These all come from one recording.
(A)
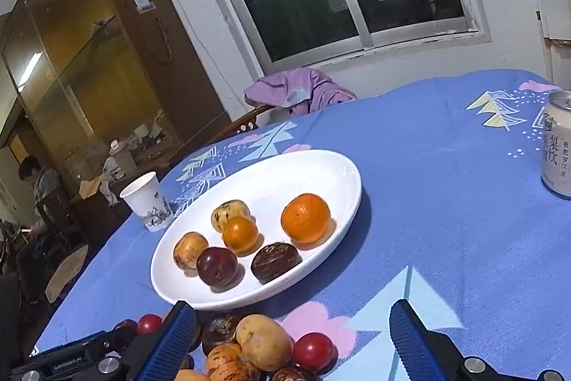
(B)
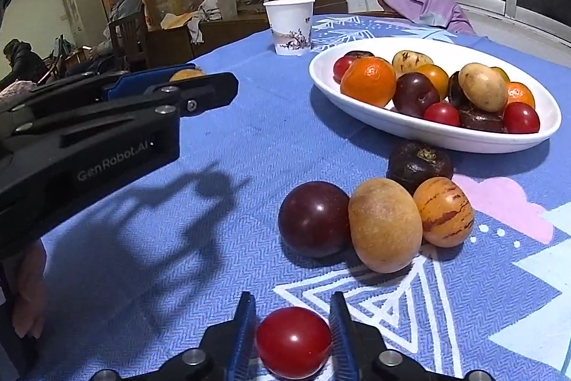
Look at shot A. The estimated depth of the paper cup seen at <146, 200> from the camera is 44.6 cm.
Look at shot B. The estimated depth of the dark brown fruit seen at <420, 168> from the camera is 17.2 cm.
